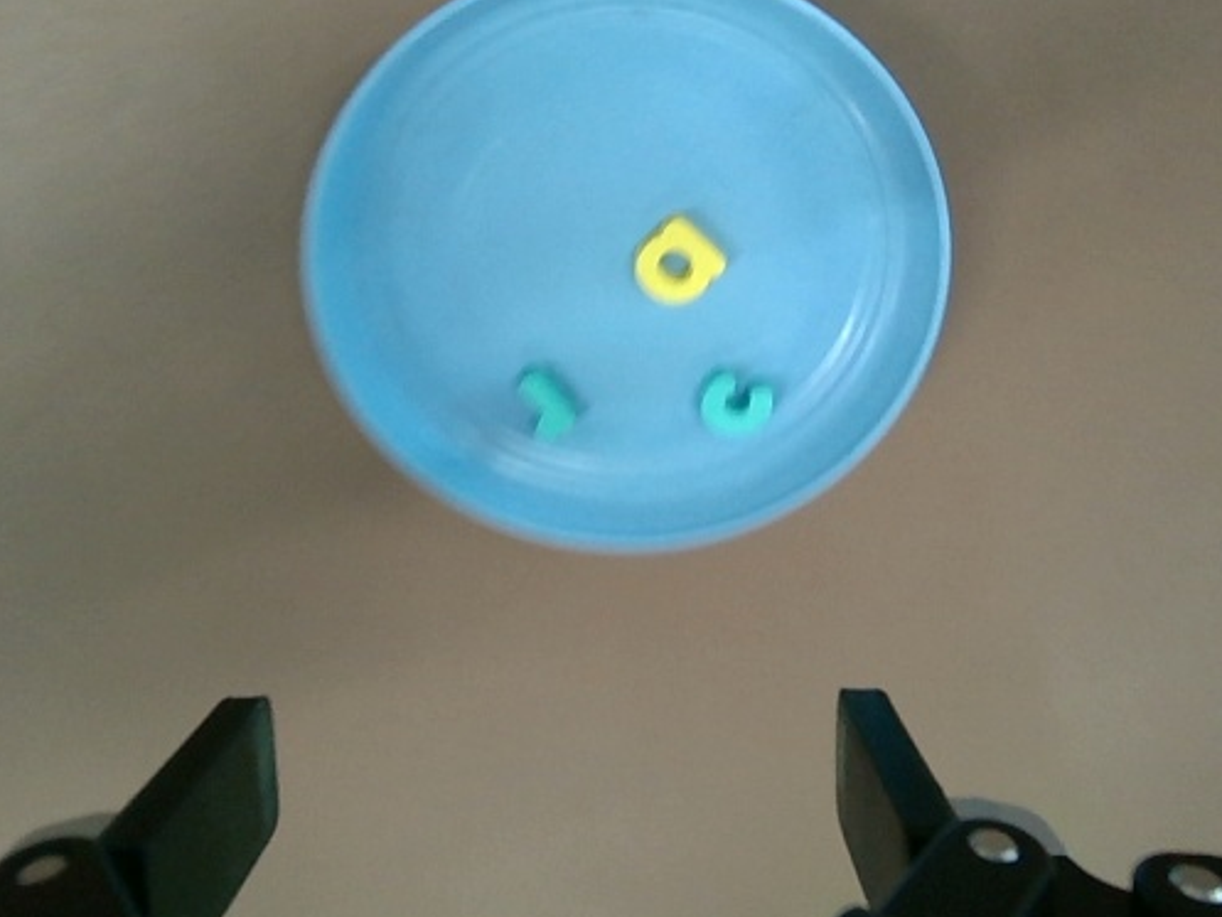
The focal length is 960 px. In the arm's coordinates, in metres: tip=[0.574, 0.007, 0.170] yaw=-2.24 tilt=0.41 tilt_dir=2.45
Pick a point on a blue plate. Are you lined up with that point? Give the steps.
Blue plate: at (628, 215)
Going straight down, the gripper lands at: (592, 293)
Offset right in the picture ≈ 0.012 m
Offset up in the picture ≈ 0.026 m
Picture right, in the arm's axes = (cos(yaw), sin(yaw)) = (cos(-2.24), sin(-2.24)) = (-0.620, -0.784)
Picture up, in the arm's axes = (-sin(yaw), cos(yaw)) = (0.784, -0.620)
Move = offset right × picture right + offset up × picture up = 0.012 × (-0.620, -0.784) + 0.026 × (0.784, -0.620) = (0.013, -0.026) m
Goal = tip + move = (0.574, 0.007) + (0.013, -0.026) = (0.587, -0.019) m
Length of the move = √(0.013² + (-0.026)²) = 0.029 m
Lined up (within 0.02 m)? 0.029 ≥ 0.02, so no
